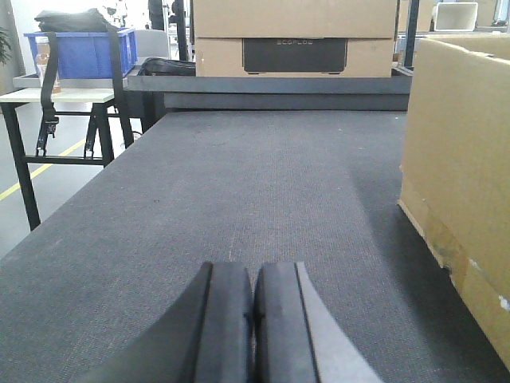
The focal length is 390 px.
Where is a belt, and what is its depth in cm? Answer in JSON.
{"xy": [239, 191], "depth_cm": 55.9}
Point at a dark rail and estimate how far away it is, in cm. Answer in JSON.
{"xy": [272, 83], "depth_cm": 101.0}
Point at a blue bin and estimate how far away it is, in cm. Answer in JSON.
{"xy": [80, 51], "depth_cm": 152.4}
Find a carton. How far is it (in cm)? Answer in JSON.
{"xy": [458, 152], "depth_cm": 33.4}
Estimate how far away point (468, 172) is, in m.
0.316
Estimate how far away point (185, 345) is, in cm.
7.2
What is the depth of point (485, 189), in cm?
29.1
